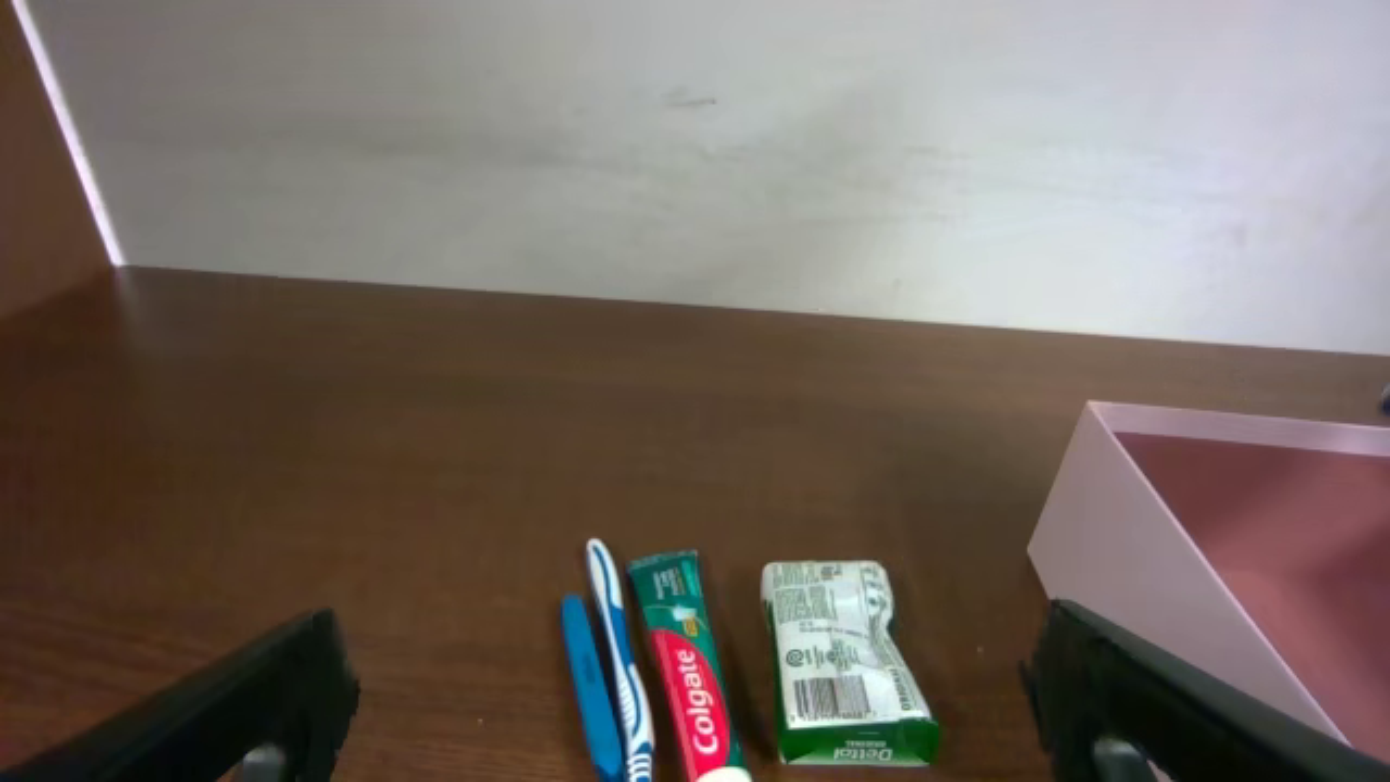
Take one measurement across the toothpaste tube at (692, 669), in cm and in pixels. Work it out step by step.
Actual span ≈ 2.2 cm
Opposite edges: (663, 677), (718, 664)
Span in pixels = sqrt((718 - 663)^2 + (677 - 664)^2) = 57 px
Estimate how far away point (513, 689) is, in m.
0.282
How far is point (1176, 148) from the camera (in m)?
0.544
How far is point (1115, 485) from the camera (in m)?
0.293
